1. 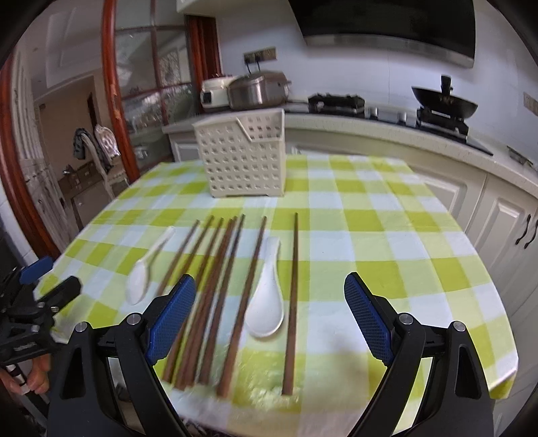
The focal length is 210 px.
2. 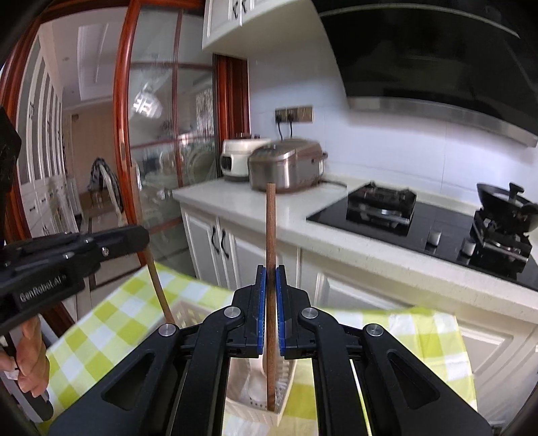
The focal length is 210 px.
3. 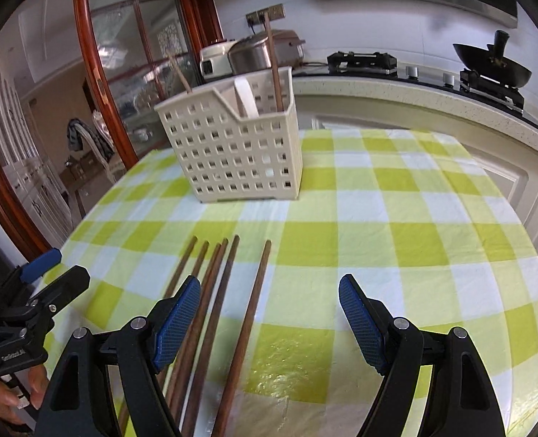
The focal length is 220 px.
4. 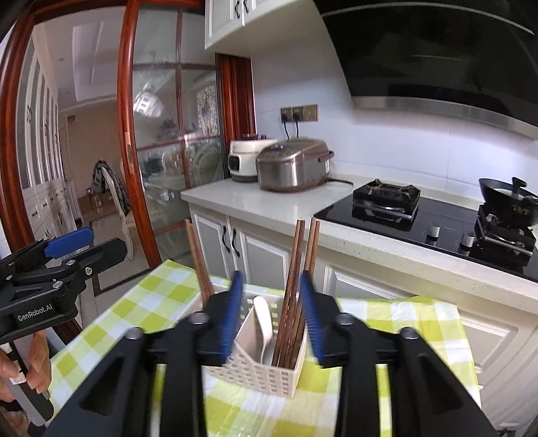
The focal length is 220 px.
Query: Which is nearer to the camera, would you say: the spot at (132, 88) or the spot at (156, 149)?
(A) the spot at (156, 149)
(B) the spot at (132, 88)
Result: (B) the spot at (132, 88)
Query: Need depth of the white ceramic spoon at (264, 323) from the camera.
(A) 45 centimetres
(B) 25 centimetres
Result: (B) 25 centimetres
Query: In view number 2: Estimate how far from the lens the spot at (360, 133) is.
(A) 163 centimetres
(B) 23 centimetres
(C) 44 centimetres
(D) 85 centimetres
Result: (D) 85 centimetres
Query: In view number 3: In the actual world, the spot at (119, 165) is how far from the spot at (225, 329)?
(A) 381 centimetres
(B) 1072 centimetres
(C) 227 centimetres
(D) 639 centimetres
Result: (C) 227 centimetres
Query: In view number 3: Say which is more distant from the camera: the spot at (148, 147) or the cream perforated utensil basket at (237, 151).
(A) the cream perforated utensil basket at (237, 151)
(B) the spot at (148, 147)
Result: (B) the spot at (148, 147)
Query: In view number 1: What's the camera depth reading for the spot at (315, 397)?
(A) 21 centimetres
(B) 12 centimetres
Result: (B) 12 centimetres
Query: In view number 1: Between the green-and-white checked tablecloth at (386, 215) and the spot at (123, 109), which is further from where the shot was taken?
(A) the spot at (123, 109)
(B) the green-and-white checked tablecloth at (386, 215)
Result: (A) the spot at (123, 109)
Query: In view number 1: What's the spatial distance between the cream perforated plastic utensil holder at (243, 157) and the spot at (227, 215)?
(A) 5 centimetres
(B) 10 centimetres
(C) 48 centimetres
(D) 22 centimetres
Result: (B) 10 centimetres
